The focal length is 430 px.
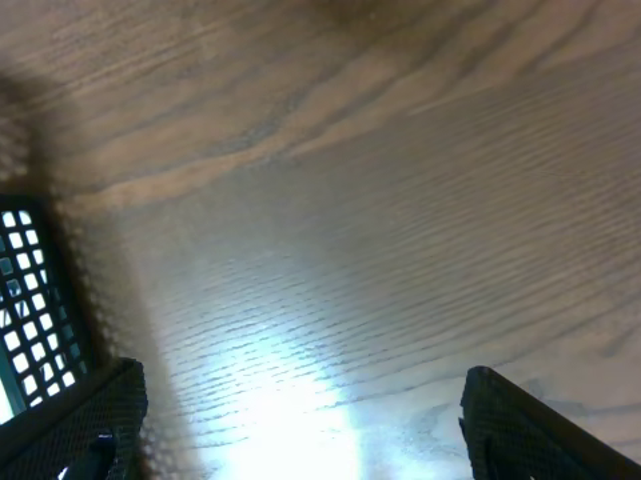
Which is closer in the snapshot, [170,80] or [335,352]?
[170,80]

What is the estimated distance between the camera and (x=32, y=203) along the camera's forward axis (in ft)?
0.847

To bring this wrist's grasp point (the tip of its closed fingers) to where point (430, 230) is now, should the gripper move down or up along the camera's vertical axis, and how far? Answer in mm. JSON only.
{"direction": "up", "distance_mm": 40}

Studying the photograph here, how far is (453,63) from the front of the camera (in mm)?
250

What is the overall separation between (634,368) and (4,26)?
1.442 feet

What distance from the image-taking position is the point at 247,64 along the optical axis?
25.2cm

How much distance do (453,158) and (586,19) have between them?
10.3cm

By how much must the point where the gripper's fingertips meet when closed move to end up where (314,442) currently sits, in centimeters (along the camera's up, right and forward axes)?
(-10.0, 0.0, 19.3)

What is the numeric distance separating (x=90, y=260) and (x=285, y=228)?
12.8 cm

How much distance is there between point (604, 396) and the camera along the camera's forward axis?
0.278m

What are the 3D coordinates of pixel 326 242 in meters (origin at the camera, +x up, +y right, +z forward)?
(-0.001, 0.003, 0.267)

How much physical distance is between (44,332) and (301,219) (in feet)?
0.519

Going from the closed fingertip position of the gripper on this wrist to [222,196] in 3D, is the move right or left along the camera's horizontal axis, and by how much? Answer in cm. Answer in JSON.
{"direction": "left", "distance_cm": 5.6}

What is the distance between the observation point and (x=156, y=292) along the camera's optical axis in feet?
0.899

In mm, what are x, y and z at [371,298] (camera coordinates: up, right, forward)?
(-36, 32, 272)

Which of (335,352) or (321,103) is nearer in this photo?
(321,103)

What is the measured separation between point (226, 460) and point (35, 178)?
224mm

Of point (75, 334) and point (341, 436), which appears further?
point (341, 436)

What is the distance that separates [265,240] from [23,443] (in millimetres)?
210

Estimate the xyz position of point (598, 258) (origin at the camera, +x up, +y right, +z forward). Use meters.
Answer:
(-0.011, 0.166, 0.265)

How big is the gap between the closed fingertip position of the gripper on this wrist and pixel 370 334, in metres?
0.186

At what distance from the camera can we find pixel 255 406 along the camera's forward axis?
0.933ft

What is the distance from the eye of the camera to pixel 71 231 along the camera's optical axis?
26.9cm

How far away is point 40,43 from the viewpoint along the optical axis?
0.252 meters

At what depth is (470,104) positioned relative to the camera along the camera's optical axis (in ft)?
0.832
